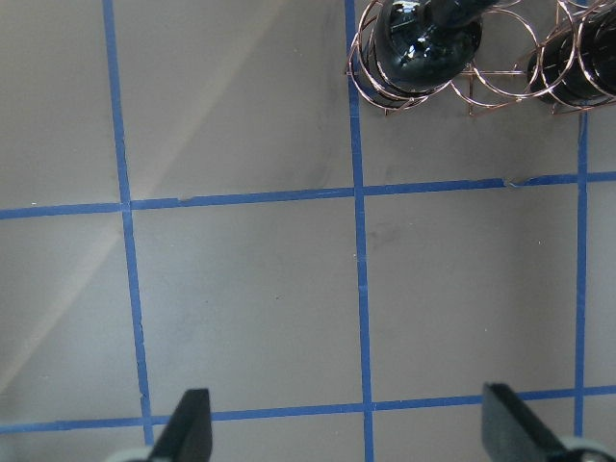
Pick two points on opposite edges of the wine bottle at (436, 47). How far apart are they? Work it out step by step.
Physical size ≈ 6.8 cm
Opposite edges: (374, 47), (477, 47)
Size in pixels = 477 − 374 = 103 px
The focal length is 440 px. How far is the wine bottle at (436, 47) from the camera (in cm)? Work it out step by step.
Distance from the camera = focal length × physical size ÷ size in pixels = 440 × 6.8 ÷ 103 = 29.0 cm
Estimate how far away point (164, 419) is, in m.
0.492
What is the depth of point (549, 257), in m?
0.478
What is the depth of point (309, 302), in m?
0.480
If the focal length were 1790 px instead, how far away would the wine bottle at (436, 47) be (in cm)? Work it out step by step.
Distance from the camera = focal length × physical size ÷ size in pixels = 1790 × 6.8 ÷ 103 = 118.2 cm
